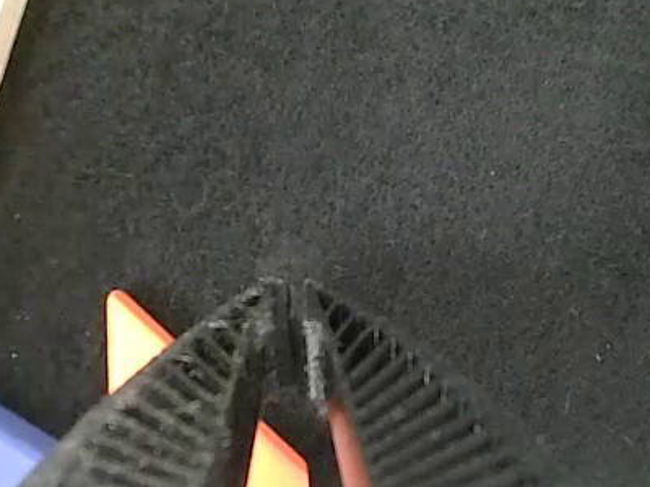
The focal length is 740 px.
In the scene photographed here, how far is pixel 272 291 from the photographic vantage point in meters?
0.125

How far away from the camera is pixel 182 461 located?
90 mm

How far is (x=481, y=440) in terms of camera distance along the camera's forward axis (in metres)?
0.091

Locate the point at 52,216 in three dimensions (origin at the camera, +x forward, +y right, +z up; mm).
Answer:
(138, -50, 5)

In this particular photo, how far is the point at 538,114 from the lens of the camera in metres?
0.141

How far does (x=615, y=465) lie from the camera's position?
5.81 inches

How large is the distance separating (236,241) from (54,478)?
6.1 centimetres

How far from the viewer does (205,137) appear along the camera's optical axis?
0.138m

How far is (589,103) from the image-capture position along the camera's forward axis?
14.1 centimetres

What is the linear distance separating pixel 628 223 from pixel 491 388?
42 millimetres

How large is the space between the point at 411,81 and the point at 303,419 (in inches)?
2.67

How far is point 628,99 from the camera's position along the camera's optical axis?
0.141 metres

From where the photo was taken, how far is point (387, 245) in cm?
14.1

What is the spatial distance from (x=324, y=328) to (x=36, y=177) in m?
0.063

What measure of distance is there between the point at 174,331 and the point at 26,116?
4.8cm

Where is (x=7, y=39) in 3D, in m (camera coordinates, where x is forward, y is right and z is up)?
(0.133, -0.057, 0.037)

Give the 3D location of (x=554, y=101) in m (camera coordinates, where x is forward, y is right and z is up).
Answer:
(0.140, 0.044, 0.028)
